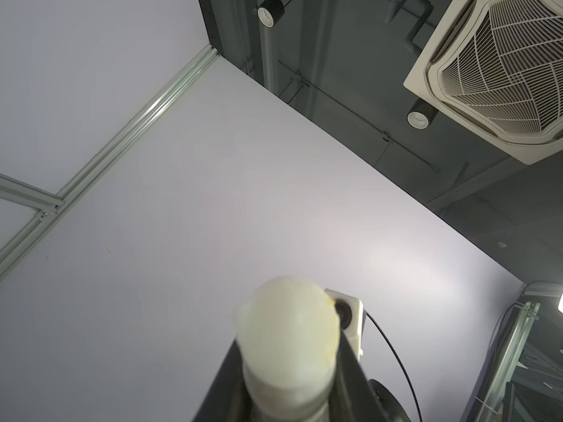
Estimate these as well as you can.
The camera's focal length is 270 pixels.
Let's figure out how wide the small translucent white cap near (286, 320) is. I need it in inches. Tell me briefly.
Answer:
roughly 1.0in
